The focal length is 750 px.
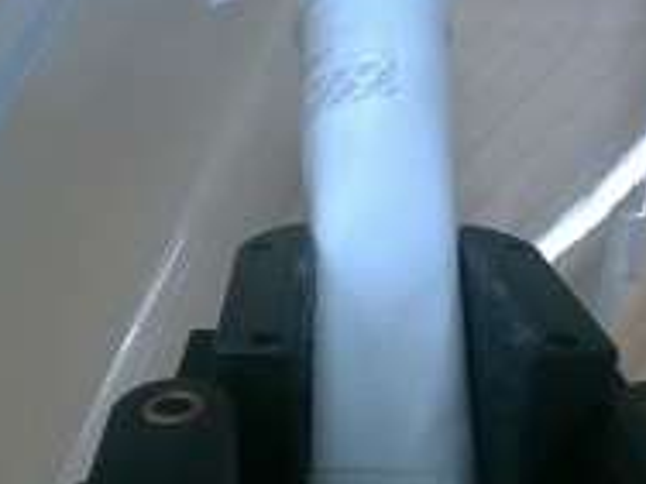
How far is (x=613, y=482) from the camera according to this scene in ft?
0.232

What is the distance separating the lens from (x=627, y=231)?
0.422ft

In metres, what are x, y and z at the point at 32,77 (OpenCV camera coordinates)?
(-0.024, -0.014, 0.062)

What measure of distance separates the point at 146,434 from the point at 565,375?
0.041m

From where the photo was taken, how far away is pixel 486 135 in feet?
0.484

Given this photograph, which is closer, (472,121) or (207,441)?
(207,441)

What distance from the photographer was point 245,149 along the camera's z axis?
150mm

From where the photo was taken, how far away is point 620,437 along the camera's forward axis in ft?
0.227

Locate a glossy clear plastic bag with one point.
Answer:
(101,200)

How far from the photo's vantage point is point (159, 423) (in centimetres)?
7.0

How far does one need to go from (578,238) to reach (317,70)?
54mm

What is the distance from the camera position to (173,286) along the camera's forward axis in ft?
0.493

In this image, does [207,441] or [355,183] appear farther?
[355,183]

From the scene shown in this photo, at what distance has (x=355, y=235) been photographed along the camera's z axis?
9.7 centimetres

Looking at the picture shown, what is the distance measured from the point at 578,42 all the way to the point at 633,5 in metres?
0.014

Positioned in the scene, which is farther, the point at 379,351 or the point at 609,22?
the point at 609,22

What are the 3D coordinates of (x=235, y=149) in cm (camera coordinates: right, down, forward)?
(-1.7, -1.8, 14.7)

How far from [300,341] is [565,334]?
0.094 feet

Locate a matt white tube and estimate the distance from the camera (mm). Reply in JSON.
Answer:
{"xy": [376, 252], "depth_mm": 96}
